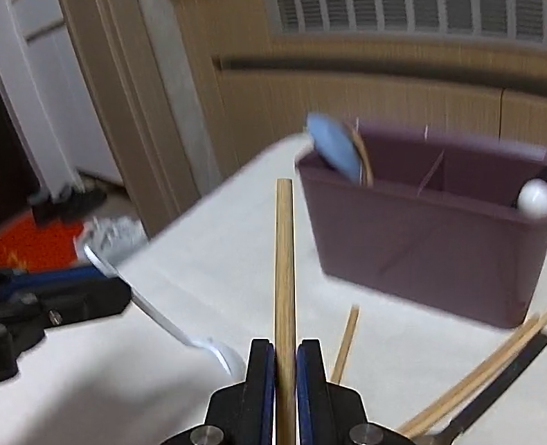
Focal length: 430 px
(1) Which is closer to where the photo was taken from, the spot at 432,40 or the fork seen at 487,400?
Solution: It's the fork seen at 487,400.
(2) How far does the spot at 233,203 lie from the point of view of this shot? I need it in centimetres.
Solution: 48.9 centimetres or so.
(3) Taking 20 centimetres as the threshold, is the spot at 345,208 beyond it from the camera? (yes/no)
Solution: yes
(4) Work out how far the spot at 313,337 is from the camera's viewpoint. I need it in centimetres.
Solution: It's about 31.1 centimetres away.
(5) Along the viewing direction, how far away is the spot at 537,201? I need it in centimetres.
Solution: The camera is 20.9 centimetres from the spot at 537,201.
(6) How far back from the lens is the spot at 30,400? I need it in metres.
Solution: The depth is 0.305 metres.
